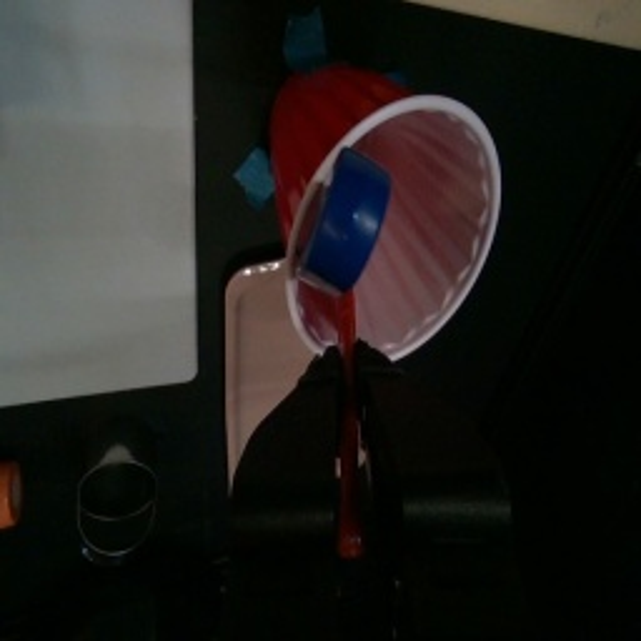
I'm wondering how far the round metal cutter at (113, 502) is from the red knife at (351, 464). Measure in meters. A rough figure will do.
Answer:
About 0.29 m, straight-line.
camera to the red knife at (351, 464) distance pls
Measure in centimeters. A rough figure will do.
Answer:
It's roughly 11 cm from the lens.
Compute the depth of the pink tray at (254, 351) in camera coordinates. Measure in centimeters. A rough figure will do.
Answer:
About 32 cm.
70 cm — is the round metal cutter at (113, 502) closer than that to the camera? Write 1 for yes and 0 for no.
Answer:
1
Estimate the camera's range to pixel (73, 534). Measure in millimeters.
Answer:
Depth: 359 mm.
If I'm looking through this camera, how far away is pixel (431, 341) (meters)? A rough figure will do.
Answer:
The camera is 0.39 m from pixel (431, 341).
